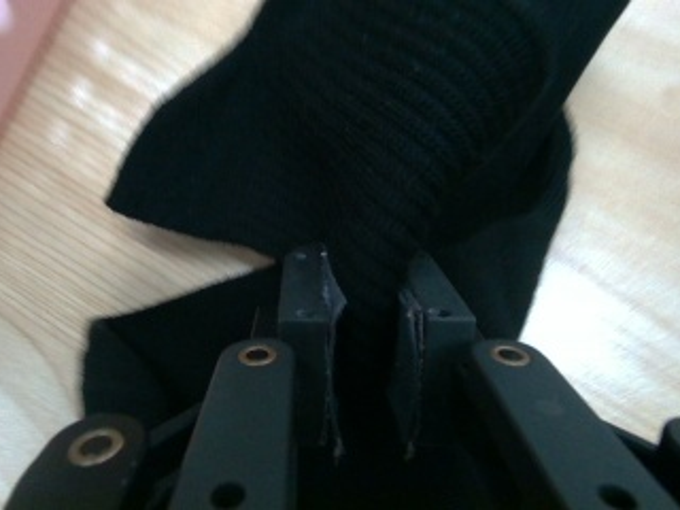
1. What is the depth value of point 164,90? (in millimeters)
135 millimeters
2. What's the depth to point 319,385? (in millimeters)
76 millimeters
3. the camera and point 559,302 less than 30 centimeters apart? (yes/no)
yes
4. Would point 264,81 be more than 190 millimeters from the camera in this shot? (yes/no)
no
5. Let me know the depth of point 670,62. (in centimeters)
14.3 centimeters
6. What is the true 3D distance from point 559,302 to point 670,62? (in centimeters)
8.1 centimeters
